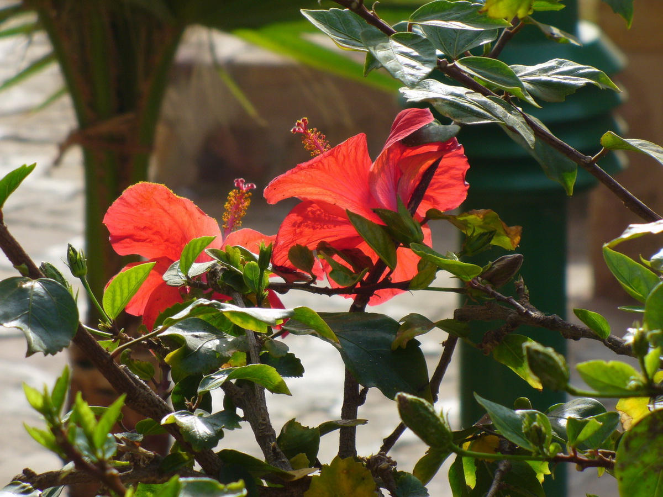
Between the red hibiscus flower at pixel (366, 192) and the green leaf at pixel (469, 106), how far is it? Best guess: 3.3 inches.
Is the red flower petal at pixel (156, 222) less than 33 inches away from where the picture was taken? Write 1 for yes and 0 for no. 1
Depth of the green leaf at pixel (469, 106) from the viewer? The depth is 16.9 inches.
